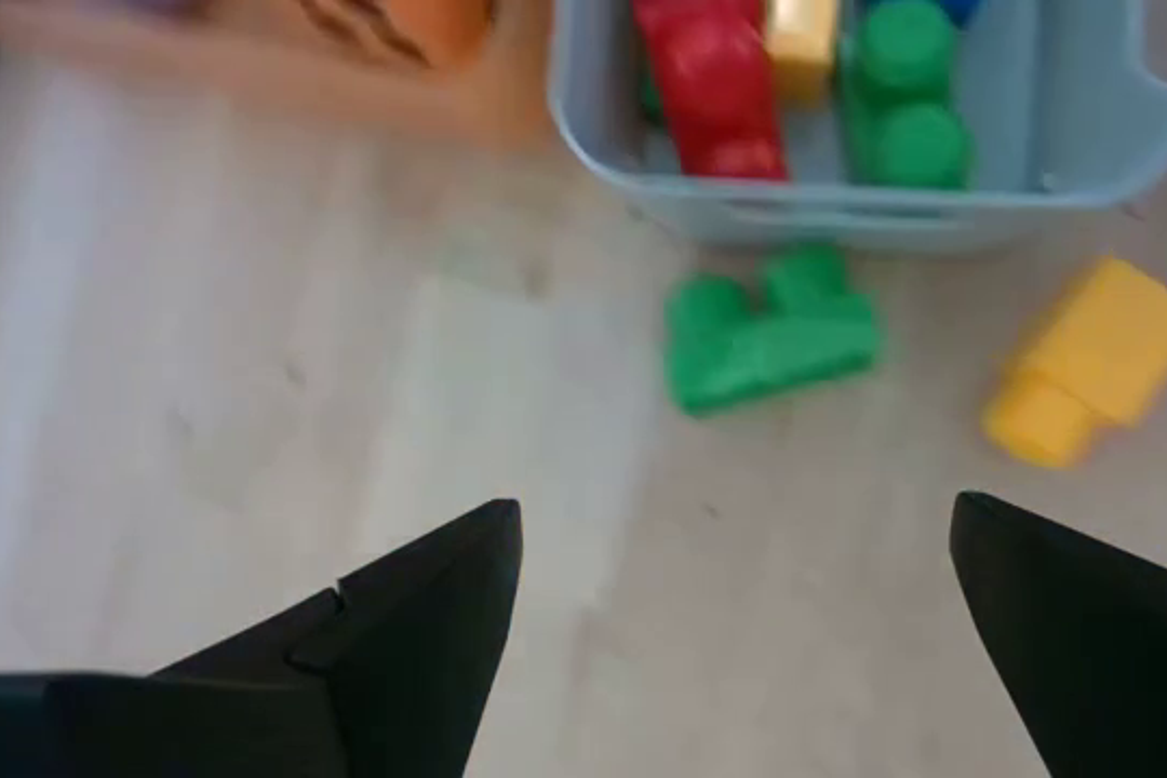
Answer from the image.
<question>Does nudging the yellow brick at 1094,357 on its right side, as the camera sees it, move it closer or farther, relative to the green brick at 770,340?</question>
<answer>closer</answer>
<question>Which way do you tap the yellow brick at 1094,357, right or left in this view, to open the gap between it and the green brick at 770,340?</question>
<answer>right</answer>
